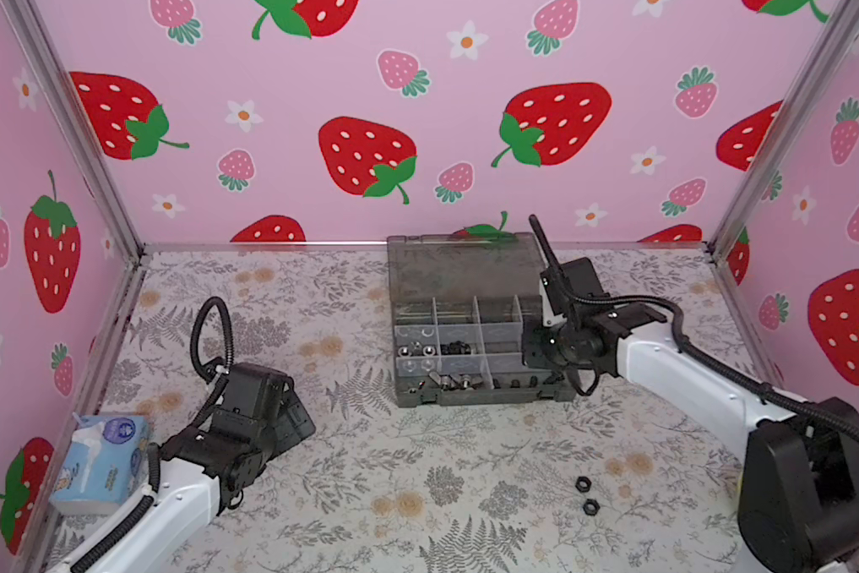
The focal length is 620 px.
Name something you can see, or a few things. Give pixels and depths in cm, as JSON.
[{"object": "blue white tissue pack", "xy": [97, 468], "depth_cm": 86.7}, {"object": "grey plastic compartment organizer box", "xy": [435, 284], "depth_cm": 117.0}, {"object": "silver wing nuts in box", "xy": [448, 384], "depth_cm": 102.0}]
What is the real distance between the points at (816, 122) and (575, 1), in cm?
45.4
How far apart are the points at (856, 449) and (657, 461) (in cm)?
47.6
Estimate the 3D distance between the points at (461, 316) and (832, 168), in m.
0.63
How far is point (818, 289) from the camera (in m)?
0.99
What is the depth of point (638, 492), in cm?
91.9
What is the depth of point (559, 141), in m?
1.09
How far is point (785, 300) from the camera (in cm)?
107.8
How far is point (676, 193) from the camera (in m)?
1.19
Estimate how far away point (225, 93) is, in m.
1.02
